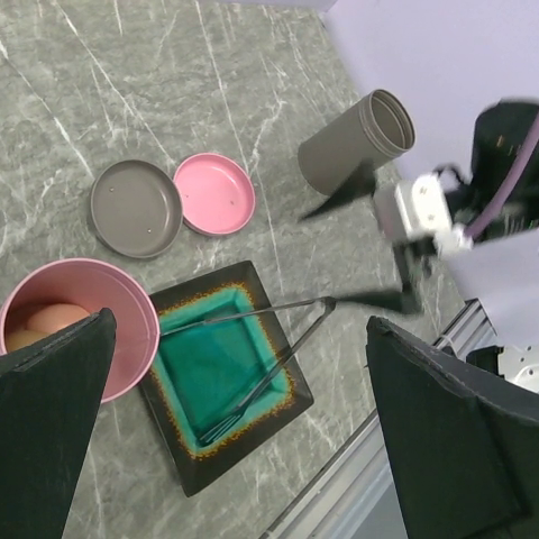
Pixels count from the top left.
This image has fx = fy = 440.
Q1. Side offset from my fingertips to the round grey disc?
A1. left: 14.0 centimeters

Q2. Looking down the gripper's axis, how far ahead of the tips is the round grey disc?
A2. approximately 30.1 centimeters

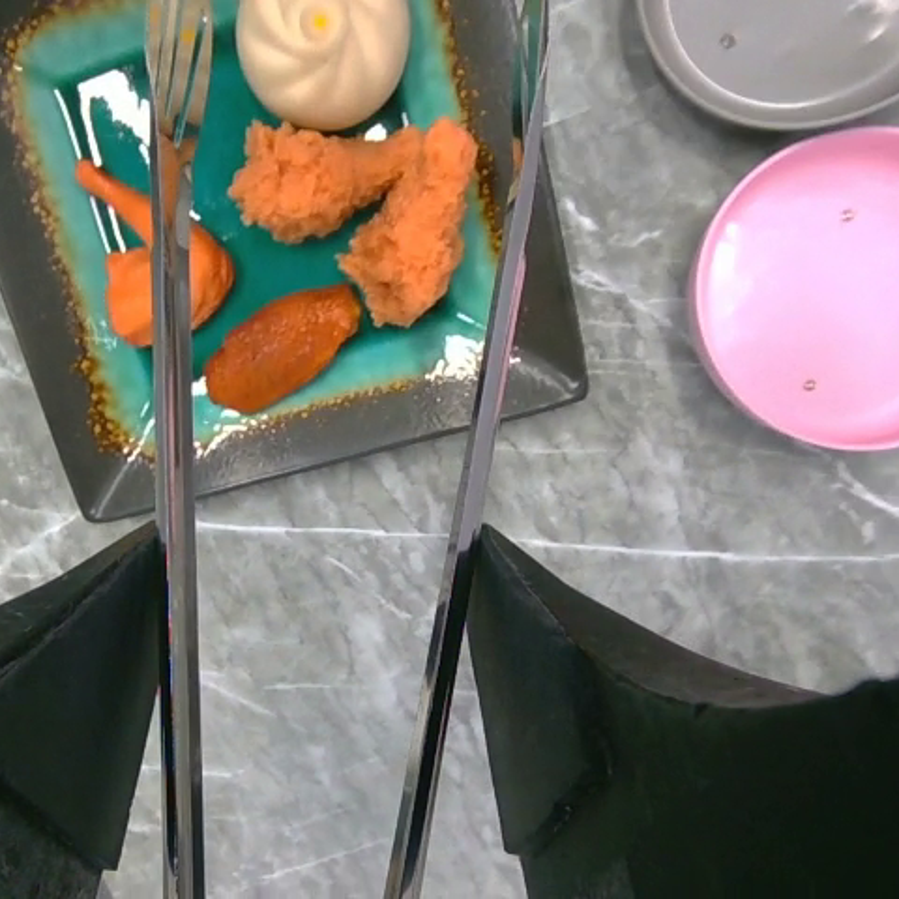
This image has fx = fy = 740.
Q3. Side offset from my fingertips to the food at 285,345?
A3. left: 1.8 centimeters

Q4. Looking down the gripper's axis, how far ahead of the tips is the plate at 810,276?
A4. approximately 14.6 centimeters

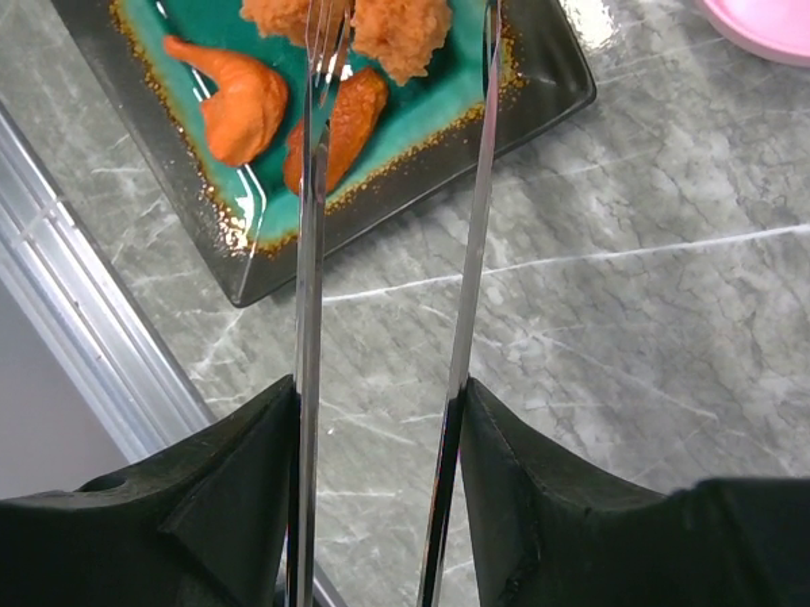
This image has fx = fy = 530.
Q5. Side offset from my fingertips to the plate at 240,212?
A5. left: 8.0 centimeters

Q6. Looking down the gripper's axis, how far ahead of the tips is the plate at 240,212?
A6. approximately 14.3 centimeters

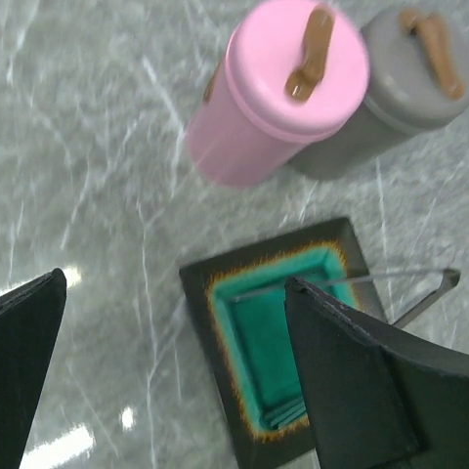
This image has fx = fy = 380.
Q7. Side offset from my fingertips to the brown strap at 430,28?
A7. right: 18.7 centimeters

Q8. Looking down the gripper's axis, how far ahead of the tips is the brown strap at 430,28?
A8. approximately 22.8 centimeters

